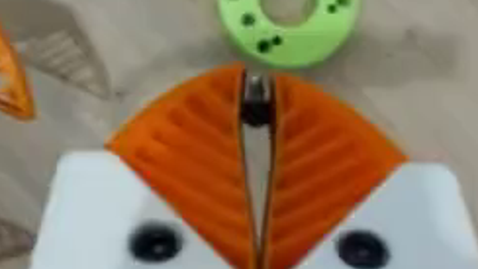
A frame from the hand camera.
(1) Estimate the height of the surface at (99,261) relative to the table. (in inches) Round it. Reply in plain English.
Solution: It's 14 inches up.
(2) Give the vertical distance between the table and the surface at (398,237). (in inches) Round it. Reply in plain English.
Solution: Its height is 14 inches.
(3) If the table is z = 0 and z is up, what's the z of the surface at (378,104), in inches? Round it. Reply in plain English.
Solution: Its height is 0 inches.
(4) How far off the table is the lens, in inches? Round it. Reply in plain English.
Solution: It's 18 inches up.
